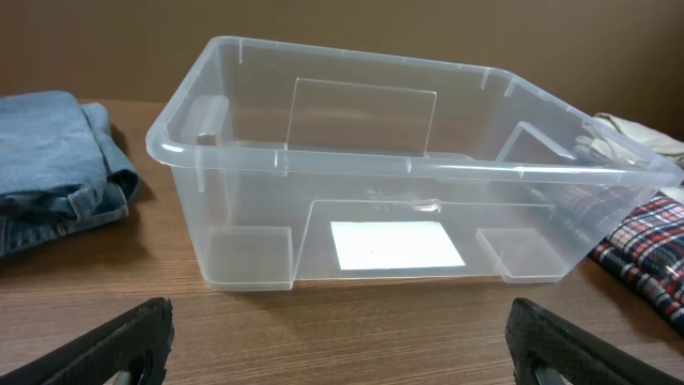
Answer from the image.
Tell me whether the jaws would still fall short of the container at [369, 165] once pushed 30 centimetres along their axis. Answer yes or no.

No.

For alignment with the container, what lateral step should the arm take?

That's 1.6 centimetres right.

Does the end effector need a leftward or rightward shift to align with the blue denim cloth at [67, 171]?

Left, that's it.

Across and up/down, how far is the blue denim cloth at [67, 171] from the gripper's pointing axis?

It's 21.4 centimetres left and 3.0 centimetres down.

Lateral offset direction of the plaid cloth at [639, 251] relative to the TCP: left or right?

From what I can see, right.

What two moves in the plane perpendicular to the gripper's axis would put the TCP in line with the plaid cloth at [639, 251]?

Move the gripper 29.2 centimetres right and 12.8 centimetres down.

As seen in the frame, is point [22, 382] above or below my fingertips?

Point [22, 382] appears below the fingertips in the frame.

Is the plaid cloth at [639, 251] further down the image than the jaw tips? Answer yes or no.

No.

